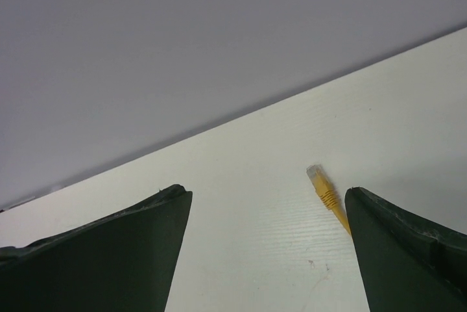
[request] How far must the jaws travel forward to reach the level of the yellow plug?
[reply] 0.062 m forward.
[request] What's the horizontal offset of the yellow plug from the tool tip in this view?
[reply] 0.052 m to the right, approximately.
